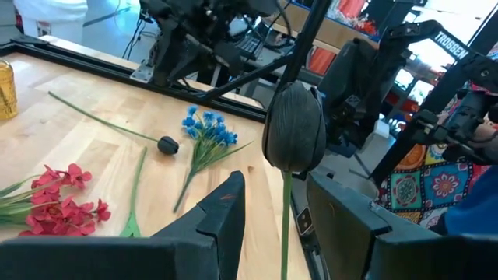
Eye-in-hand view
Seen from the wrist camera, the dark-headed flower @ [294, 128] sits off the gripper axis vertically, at 0.020 m up.
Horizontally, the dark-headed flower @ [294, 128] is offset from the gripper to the right.
